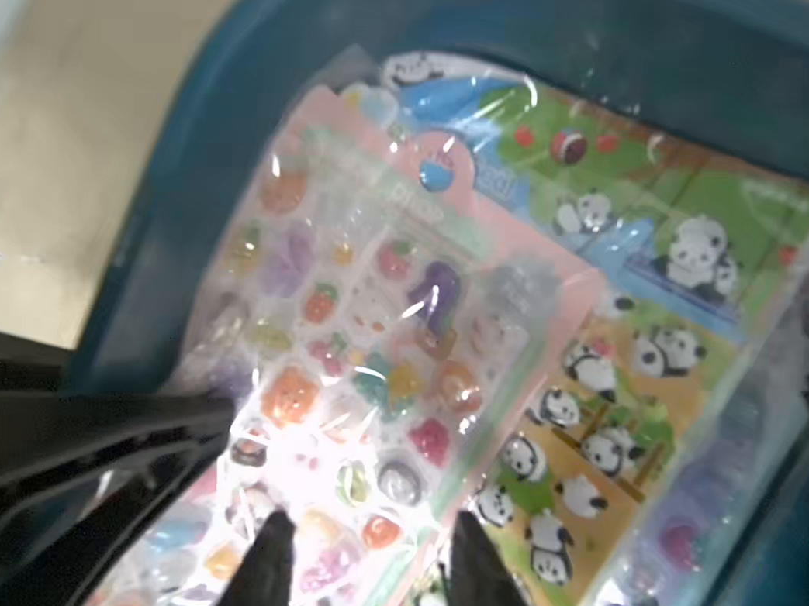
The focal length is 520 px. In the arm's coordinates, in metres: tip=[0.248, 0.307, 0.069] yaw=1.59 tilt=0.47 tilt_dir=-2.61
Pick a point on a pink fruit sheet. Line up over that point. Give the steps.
Pink fruit sheet: at (361, 342)
Spot straight below the gripper: (409, 467)
Error right in the picture ≈ -0.011 m
Error up in the picture ≈ 0.029 m
Picture right, in the arm's axes = (cos(yaw), sin(yaw)) = (cos(1.59), sin(1.59)) = (-0.019, 1.000)
Picture up, in the arm's axes = (-sin(yaw), cos(yaw)) = (-1.000, -0.019)
Move = error right × picture right + error up × picture up = -0.011 × (-0.019, 1.000) + 0.029 × (-1.000, -0.019) = (-0.029, -0.012) m
Goal = tip + move = (0.248, 0.307) + (-0.029, -0.012) = (0.219, 0.295) m
Distance to move = √((-0.029)² + (-0.012)²) = 0.031 m
Lined up to begin with (within 0.02 m)? 0.031 ≥ 0.02, so no
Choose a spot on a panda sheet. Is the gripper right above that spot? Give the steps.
Panda sheet: at (643, 359)
Spot straight below the gripper: (409, 467)
Error right in the picture ≈ 0.053 m
Error up in the picture ≈ 0.029 m
Picture right, in the arm's axes = (cos(yaw), sin(yaw)) = (cos(1.59), sin(1.59)) = (-0.019, 1.000)
Picture up, in the arm's axes = (-sin(yaw), cos(yaw)) = (-1.000, -0.019)
Move = error right × picture right + error up × picture up = 0.053 × (-0.019, 1.000) + 0.029 × (-1.000, -0.019) = (-0.030, 0.052) m
Goal = tip + move = (0.248, 0.307) + (-0.030, 0.052) = (0.218, 0.359) m
Distance to move = √((-0.030)² + 0.052²) = 0.060 m
Lined up (within 0.02 m)? 0.060 ≥ 0.02, so no
